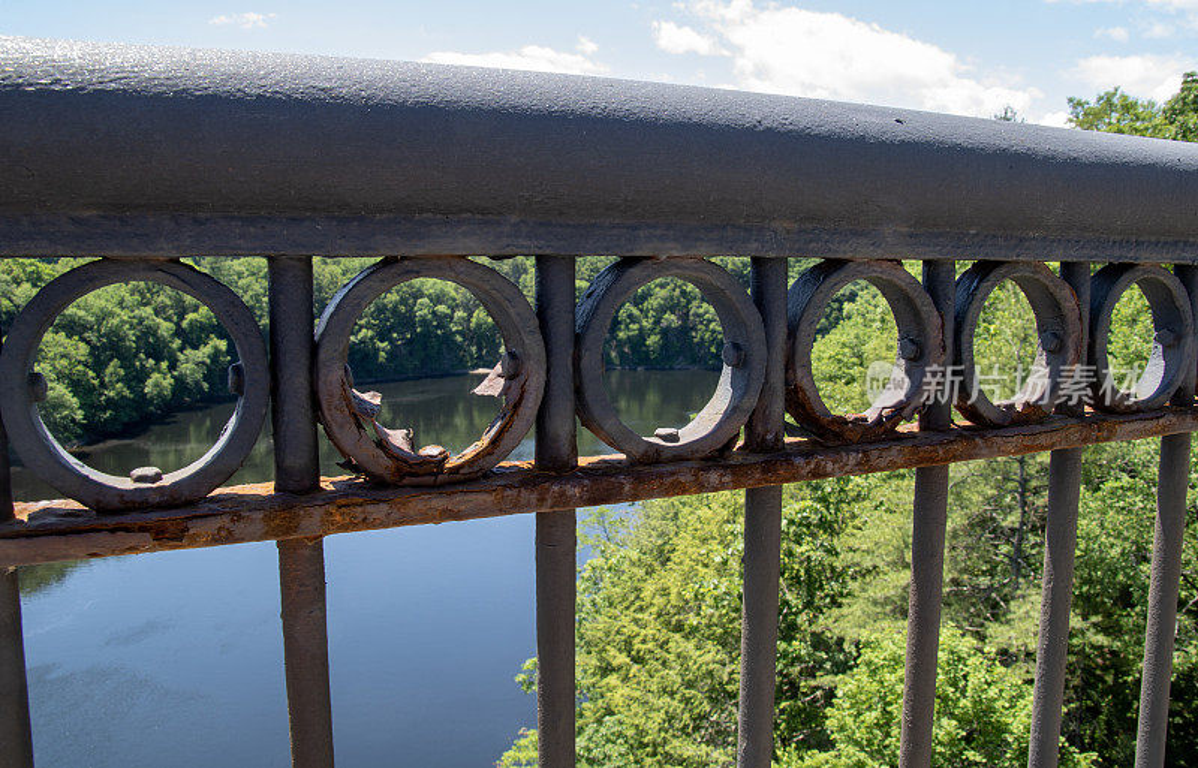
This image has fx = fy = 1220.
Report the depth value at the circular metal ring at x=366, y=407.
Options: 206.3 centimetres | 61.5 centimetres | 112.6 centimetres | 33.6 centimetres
61.5 centimetres
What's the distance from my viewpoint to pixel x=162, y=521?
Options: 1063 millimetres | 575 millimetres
575 millimetres
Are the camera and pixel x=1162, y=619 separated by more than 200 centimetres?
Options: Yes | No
No
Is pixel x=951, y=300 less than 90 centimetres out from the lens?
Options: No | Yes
Yes
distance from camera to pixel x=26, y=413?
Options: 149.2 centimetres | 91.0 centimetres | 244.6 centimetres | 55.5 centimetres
55.5 centimetres
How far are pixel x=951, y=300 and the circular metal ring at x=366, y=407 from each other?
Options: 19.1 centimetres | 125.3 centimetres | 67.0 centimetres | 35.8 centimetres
35.8 centimetres
